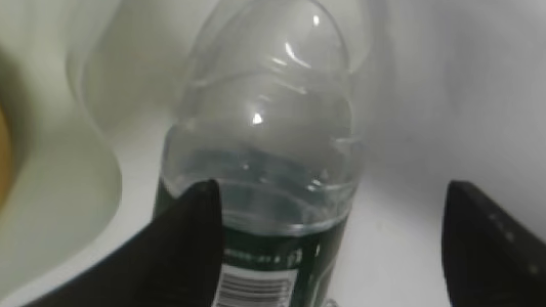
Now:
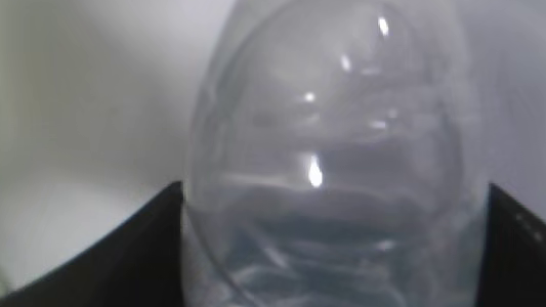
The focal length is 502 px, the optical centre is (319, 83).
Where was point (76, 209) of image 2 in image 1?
[136, 157]
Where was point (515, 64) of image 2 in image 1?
[455, 69]
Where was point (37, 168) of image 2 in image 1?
[112, 124]
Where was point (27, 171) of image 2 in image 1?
[104, 126]
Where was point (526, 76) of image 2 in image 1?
[462, 78]
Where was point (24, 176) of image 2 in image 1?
[101, 130]
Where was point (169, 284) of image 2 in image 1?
on the gripper
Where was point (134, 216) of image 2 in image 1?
on the gripper
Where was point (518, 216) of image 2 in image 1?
on the gripper
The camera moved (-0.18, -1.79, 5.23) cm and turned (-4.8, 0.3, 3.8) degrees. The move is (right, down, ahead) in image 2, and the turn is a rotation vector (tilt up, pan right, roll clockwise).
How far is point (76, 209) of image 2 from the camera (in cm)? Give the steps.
In image 1: (136, 157)
Lens distortion: small
Corrected for the turn = (136, 157) rotated by (4.8, -0.3, -3.8) degrees = (139, 126)
Disparity in y = 126 - 209 = -83 px
Pixels from centre = 126 - 83 = 43 px
Depth = (focal length · move down - pixels from centre · move ahead) / disparity = (502 · (-1.79) - 43 · 5.23) / (-83) = (-898.58 - 224.89) / (-83) = -1123.47 / (-83) = 13.5 cm
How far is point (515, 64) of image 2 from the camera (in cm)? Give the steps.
In image 1: (455, 69)
Lens distortion: small
Corrected for the turn = (455, 69) rotated by (4.8, -0.3, -3.8) degrees = (450, 18)
Disparity in x = 450 - 515 = -65 px
Pixels from centre = 450 - 319 = 131 px
Depth = (focal length · move right - pixels from centre · move ahead) / disparity = (502 · (-0.18) - 131 · 5.23) / (-65) = (-90.36 - 685.13) / (-65) = -775.49 / (-65) = 11.9 cm
